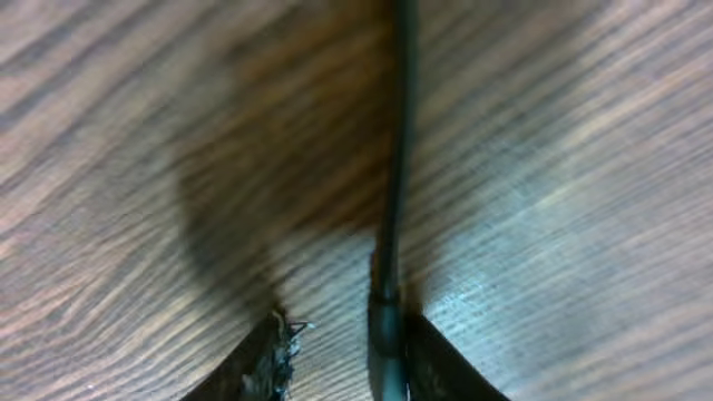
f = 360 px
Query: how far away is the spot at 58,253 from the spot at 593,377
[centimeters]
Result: Around 15.0 centimeters.
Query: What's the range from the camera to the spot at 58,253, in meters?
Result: It's 0.087 meters away.
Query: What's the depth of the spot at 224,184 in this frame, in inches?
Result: About 3.1 inches from the camera.
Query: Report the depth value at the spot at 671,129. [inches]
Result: Approximately 2.9 inches.
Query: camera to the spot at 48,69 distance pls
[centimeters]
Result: I'd say 6.8 centimeters.
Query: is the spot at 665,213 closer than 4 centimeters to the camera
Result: No
